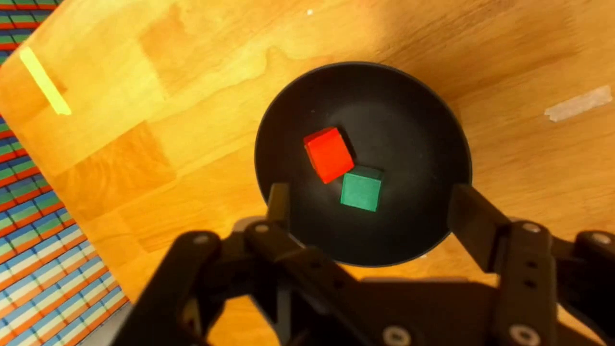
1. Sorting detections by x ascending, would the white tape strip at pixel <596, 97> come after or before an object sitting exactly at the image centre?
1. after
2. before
1. after
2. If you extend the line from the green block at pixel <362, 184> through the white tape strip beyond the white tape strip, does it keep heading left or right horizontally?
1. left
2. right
2. right
